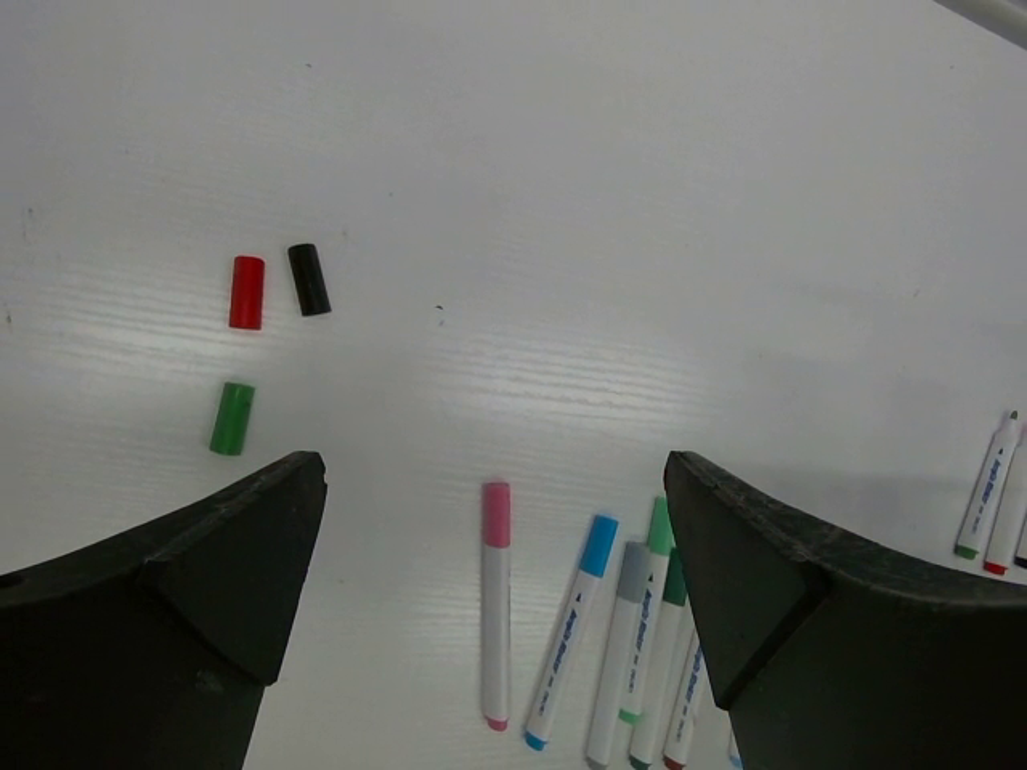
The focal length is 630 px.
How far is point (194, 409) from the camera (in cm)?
26.2
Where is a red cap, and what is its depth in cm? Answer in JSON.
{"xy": [247, 276], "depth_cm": 26.2}
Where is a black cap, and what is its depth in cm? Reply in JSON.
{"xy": [305, 260], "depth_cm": 26.9}
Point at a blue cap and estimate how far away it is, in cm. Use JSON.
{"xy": [604, 528], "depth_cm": 32.8}
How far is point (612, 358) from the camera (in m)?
0.331
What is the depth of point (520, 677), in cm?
31.8
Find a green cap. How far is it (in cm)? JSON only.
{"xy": [236, 397], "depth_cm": 26.2}
